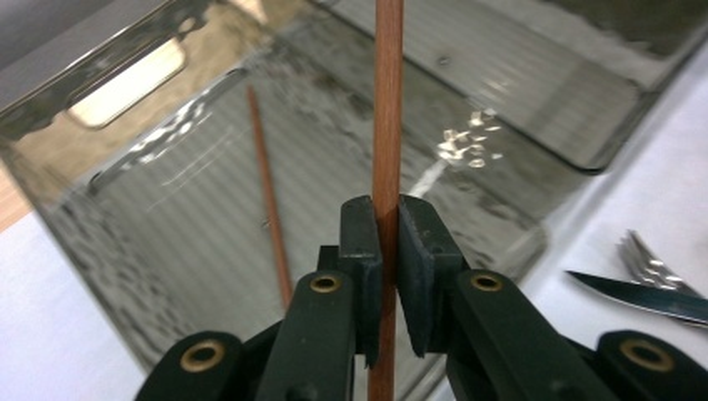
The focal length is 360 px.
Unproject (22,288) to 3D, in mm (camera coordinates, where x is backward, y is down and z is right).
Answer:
(-235, 57, -217)

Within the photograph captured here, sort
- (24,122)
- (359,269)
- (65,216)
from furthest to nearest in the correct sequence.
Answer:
(24,122), (65,216), (359,269)

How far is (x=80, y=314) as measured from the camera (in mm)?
226

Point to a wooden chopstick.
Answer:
(388,109)

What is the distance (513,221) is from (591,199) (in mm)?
54

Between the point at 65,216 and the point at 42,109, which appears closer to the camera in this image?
the point at 65,216

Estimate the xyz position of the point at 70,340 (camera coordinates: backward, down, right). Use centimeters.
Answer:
(-22.0, 8.5, -17.3)

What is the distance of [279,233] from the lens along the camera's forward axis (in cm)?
23.7

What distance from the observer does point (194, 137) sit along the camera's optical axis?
0.902 feet

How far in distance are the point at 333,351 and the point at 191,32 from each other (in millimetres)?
271

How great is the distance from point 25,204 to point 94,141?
0.233ft

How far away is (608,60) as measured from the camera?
27.7cm

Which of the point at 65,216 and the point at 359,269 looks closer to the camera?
the point at 359,269

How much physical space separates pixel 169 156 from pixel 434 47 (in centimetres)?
22.5

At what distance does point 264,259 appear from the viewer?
0.23 m

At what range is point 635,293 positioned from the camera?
0.20 meters

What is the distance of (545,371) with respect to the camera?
0.155 feet

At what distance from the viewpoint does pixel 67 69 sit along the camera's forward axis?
0.730ft
